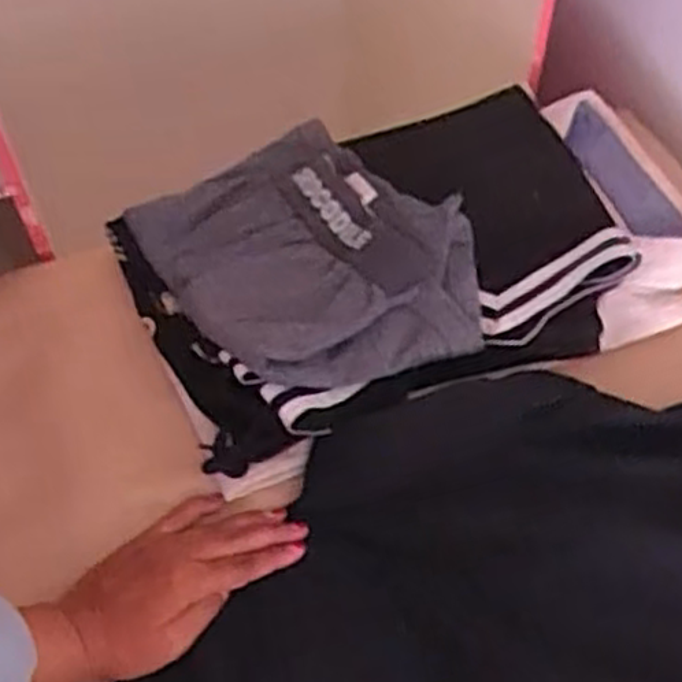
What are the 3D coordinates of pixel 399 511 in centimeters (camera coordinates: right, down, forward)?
(3.7, 10.8, 59.4)

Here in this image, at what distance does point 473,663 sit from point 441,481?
0.115 m

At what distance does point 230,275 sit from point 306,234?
59mm

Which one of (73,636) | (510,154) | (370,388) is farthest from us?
(510,154)

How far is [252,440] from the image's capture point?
59.4 cm

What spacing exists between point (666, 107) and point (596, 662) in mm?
487

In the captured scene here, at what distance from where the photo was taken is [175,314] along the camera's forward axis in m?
0.648

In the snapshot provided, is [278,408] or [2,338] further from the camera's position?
[2,338]

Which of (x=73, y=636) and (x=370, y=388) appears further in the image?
(x=370, y=388)

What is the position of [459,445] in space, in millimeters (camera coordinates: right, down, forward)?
(76, 68, 604)

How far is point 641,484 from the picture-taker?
58.9cm

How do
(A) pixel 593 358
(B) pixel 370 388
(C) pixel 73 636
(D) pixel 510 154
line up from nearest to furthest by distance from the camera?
(C) pixel 73 636 < (B) pixel 370 388 < (A) pixel 593 358 < (D) pixel 510 154

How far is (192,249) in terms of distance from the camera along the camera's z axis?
0.670 metres

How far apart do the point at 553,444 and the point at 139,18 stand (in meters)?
0.884

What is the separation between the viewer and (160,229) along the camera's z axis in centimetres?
69.8

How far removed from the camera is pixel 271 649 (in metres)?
0.557

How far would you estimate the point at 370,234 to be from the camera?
0.644 meters

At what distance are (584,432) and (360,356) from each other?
0.492ft

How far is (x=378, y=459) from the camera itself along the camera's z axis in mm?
603

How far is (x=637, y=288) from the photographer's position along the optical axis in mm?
683

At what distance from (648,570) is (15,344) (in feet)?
1.500

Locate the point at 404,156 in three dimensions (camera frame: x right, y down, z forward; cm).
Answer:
(4.9, -13.2, 74.7)

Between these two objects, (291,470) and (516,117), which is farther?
(516,117)
